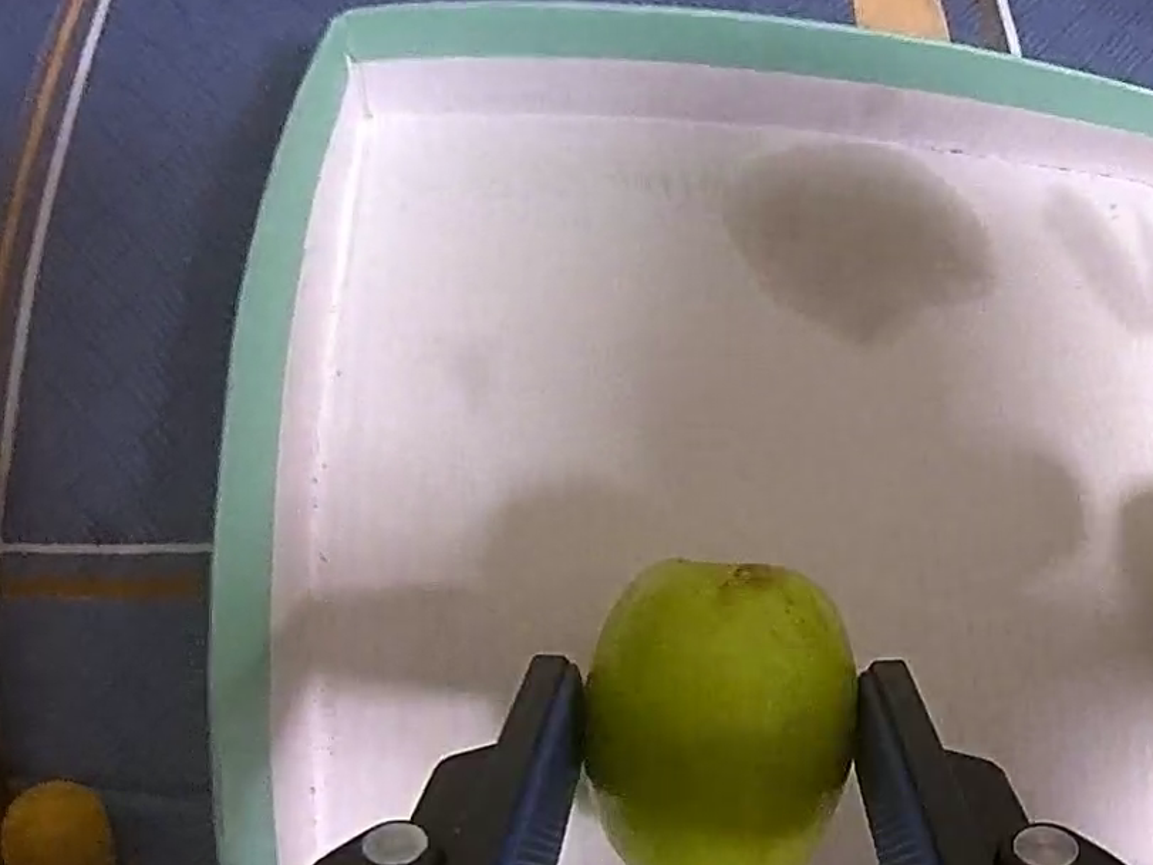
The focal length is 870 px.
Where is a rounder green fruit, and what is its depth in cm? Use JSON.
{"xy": [721, 696], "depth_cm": 9.7}
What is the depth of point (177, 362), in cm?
14.2
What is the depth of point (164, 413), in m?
0.14
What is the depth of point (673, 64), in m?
0.16
